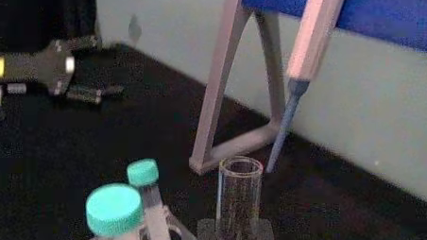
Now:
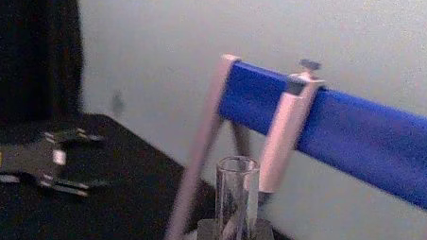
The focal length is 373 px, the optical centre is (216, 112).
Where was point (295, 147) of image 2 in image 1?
[335, 25]
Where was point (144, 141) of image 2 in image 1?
[164, 65]
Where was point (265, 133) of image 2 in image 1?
[299, 15]
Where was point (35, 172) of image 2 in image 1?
[45, 80]
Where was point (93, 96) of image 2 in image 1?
[109, 25]
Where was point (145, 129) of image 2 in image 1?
[164, 53]
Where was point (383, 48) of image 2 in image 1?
out of view
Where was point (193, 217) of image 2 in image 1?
[220, 133]
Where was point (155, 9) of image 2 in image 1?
out of view
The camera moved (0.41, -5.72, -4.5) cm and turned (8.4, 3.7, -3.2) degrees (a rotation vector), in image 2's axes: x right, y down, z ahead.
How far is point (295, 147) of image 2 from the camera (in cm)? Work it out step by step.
In image 1: (335, 25)
Lens distortion: small
Without the rotation = (335, 25) rotated by (-8.4, -3.7, 3.2) degrees = (310, 88)
Disparity in y = 88 - 147 = -59 px
Pixels from centre = 88 - 112 = -24 px
Depth = (focal length * move down - pixels from centre * move ahead) / disparity = (373 * (-5.72) - (-24) * (-4.5)) / (-59) = (-2133.56 - 108) / (-59) = -2241.56 / (-59) = 38.0 cm
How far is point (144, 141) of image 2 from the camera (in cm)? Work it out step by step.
In image 1: (164, 65)
Lens distortion: small
Without the rotation = (164, 65) rotated by (-8.4, -3.7, 3.2) degrees = (141, 116)
Disparity in y = 116 - 141 = -25 px
Pixels from centre = 116 - 112 = 4 px
Depth = (focal length * move down - pixels from centre * move ahead) / disparity = (373 * (-5.72) - 4 * (-4.5)) / (-25) = (-2133.56 - (-18)) / (-25) = -2115.56 / (-25) = 84.6 cm
